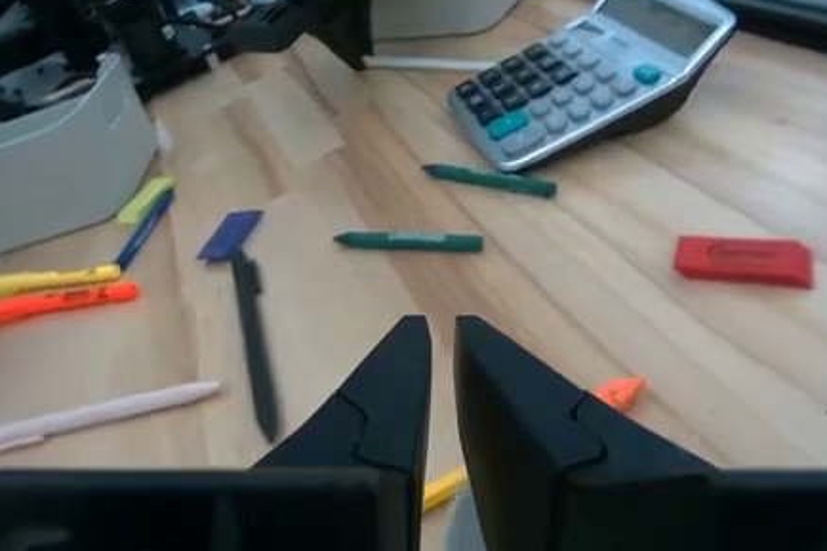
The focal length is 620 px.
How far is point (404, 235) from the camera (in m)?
0.332
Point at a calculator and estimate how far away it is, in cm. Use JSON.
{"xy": [599, 82], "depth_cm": 35.8}
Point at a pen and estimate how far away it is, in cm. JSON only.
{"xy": [359, 239], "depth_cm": 34.1}
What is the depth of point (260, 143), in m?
0.487
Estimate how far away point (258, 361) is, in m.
0.293
